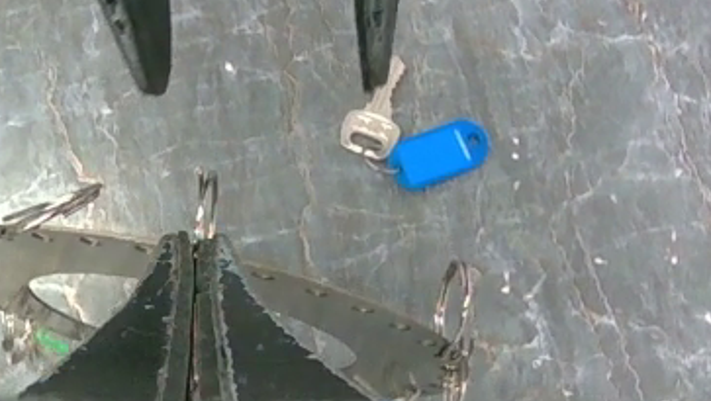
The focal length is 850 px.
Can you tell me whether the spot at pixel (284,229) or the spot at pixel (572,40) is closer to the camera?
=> The spot at pixel (284,229).
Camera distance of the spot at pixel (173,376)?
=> ~8.6 cm.
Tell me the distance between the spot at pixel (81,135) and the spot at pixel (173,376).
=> ~28.9 cm.
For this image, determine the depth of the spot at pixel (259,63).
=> ~38.1 cm.
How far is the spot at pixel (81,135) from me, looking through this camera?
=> ~35.4 cm.
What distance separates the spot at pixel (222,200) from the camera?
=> ~35.6 cm.
